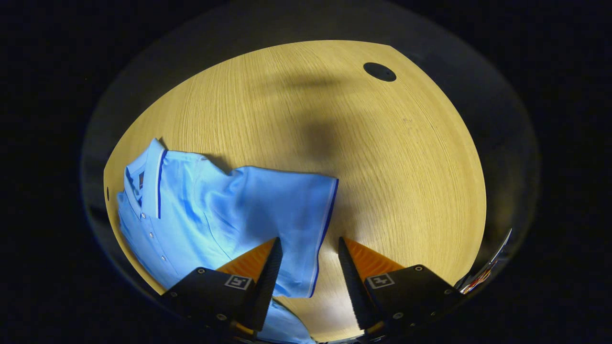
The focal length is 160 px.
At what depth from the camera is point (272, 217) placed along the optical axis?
13.8cm

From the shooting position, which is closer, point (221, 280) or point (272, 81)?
point (221, 280)

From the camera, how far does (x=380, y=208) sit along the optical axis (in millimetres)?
136

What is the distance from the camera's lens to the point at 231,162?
0.480 feet

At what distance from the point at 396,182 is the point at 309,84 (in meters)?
0.16

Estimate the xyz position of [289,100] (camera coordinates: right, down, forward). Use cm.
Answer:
(-2.0, -9.9, 15.5)

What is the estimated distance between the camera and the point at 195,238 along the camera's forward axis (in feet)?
0.44

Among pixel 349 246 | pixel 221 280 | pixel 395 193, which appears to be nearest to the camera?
pixel 221 280

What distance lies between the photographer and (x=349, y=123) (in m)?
0.15

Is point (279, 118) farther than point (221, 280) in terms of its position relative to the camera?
Yes

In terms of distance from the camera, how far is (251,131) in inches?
5.93

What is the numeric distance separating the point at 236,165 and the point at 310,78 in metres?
0.15

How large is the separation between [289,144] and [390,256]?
17.4 centimetres

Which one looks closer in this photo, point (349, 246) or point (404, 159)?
point (349, 246)

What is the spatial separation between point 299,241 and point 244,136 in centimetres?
13.5

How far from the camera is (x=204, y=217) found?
13.8 centimetres

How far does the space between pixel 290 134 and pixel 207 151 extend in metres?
0.10

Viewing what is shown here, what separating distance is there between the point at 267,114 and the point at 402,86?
0.657ft

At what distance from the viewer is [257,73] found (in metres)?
0.16

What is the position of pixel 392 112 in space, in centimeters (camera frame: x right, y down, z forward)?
(10.5, -8.9, 15.1)

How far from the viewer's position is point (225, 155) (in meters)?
0.15

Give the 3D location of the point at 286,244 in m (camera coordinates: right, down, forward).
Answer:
(-0.020, 0.076, 0.134)

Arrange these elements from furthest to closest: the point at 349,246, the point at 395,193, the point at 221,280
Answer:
the point at 395,193, the point at 349,246, the point at 221,280
